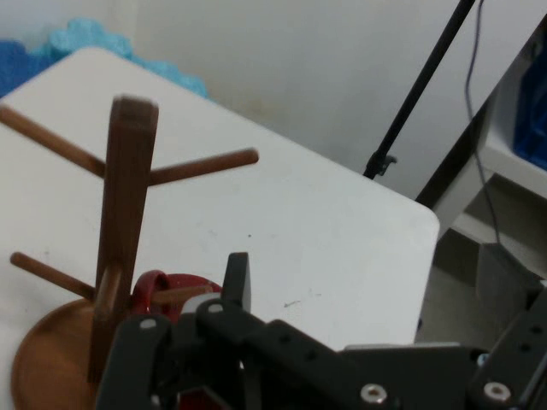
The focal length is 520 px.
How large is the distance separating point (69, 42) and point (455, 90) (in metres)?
0.71

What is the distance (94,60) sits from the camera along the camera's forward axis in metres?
0.76

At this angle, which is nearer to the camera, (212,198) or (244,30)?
(212,198)

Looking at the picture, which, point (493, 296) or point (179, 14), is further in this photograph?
point (179, 14)

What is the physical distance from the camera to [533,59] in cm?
141.9

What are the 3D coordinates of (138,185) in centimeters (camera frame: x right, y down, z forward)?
(-7.2, -1.0, 27.6)

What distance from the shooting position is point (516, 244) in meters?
1.25

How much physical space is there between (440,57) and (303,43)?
36.6 centimetres

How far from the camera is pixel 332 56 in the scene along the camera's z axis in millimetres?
1044

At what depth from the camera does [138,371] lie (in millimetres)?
111

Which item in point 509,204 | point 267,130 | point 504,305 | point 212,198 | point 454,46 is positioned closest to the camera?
point 504,305

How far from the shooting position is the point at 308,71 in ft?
3.55

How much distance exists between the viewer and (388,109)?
109.0cm

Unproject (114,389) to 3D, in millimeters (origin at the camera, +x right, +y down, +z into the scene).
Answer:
(-32, 38, 105)

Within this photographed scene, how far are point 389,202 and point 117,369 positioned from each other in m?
0.66

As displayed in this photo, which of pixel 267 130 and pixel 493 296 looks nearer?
pixel 493 296

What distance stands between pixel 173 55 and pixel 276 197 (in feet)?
2.05

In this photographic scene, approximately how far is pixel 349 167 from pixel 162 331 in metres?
1.13

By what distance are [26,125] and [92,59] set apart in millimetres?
557

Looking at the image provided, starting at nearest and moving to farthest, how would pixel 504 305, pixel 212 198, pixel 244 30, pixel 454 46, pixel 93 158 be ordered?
pixel 504 305, pixel 93 158, pixel 212 198, pixel 454 46, pixel 244 30

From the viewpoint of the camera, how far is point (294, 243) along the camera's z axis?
63.8cm

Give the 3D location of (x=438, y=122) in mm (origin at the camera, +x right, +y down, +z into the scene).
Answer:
(340, -170, 1080)

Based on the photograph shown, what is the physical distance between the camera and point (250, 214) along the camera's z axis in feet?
2.13
